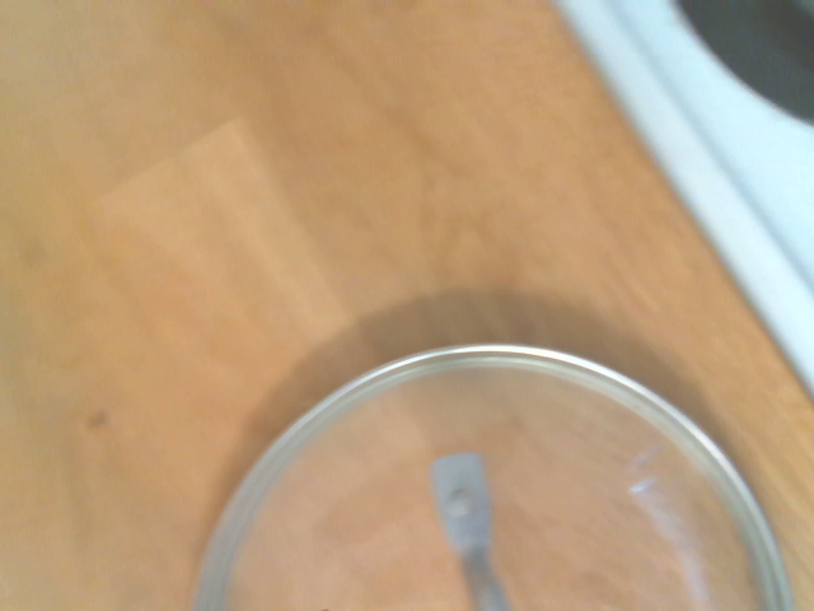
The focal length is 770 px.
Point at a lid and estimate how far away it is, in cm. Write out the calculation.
Location: (499, 477)
Edge pixels: (247, 478), (739, 478)
Size in the image = 739 - 247 = 492 px
Actual size ≈ 13.4 cm
Distance from the camera = focal length · actual size / size in the image = 770 · 13.4 / 492 = 21.0 cm
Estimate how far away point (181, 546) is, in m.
0.217
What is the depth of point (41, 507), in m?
0.219
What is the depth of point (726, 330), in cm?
22.1
